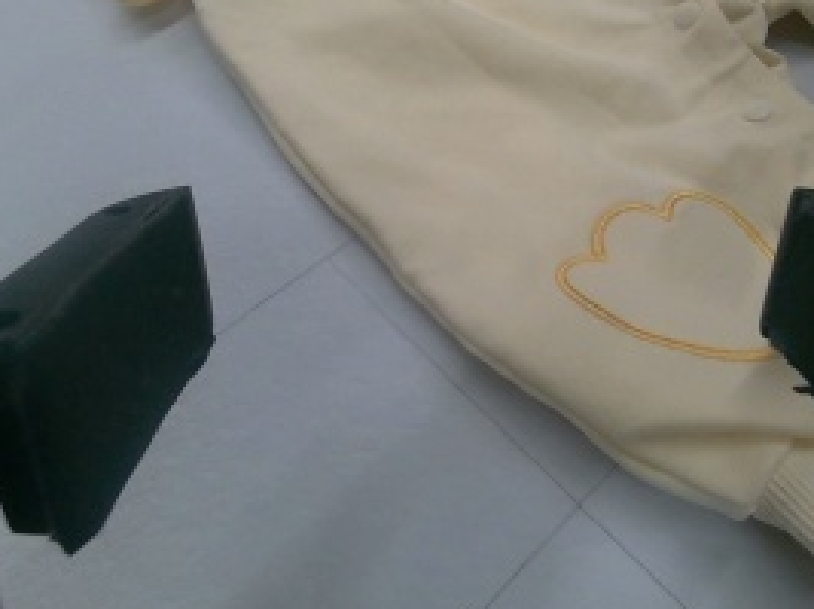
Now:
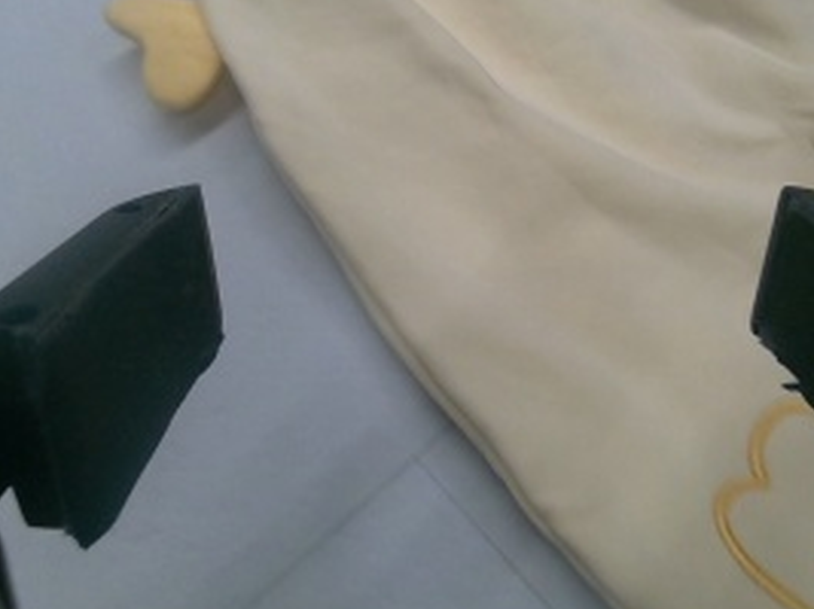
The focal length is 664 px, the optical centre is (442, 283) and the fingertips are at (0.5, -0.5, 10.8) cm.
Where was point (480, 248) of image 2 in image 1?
[382, 101]
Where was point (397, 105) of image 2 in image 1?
out of view
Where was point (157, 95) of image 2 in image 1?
out of view
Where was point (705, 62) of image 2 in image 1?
out of view
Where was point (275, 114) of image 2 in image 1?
[218, 7]
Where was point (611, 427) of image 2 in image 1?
[475, 219]
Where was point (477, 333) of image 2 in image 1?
[370, 157]
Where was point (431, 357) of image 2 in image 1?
[327, 175]
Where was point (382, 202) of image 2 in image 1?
[301, 67]
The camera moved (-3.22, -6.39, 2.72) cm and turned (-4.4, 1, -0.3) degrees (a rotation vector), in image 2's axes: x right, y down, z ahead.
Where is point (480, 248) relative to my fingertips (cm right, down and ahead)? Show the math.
In image 1: (382, 101)
Lens distortion: small
With the camera's turn undone = (382, 101) rotated by (4.4, -1, 0.3) degrees = (370, 44)
Shift in y = 44 − 248 = -204 px
Pixels from centre = 44 − 283 = -239 px
Depth = (focal length × move down − pixels from centre × move ahead) / shift = (664 × (-6.39) − (-239) × 2.72) / (-204) = (-4242.96 − (-650.08)) / (-204) = -3592.88 / (-204) = 17.6 cm
Right of the camera = (x − centre x) × depth / focal length = (480 − 442) × 17.6 / 664 = 1.0 cm
Down from the camera = (y − centre y) × depth / focal length = (248 − 283) × 17.6 / 664 = -0.9 cm
From the fingertips = (right, down, depth) − fingertips = (1.0, -0.9, 17.6) − (0.5, -0.5, 10.8) = (0.5, -0.4, 6.8) cm
Between the fingers? no
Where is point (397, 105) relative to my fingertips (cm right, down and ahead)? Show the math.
In image 1: out of view, so can't triangulate
Estimated depth ≈ 18.4 cm
Right of the camera = (x − centre x) × depth / focal length = (397 − 442) × 18.4 / 664 = -1.2 cm
Down from the camera = (y − centre y) × depth / focal length = (105 − 283) × 18.4 / 664 = -4.9 cm
From the fingertips = (right, down, depth) − fingertips = (-1.2, -4.9, 18.4) − (0.5, -0.5, 10.8) = (-1.7, -4.4, 7.6) cm
Between the fingers? no
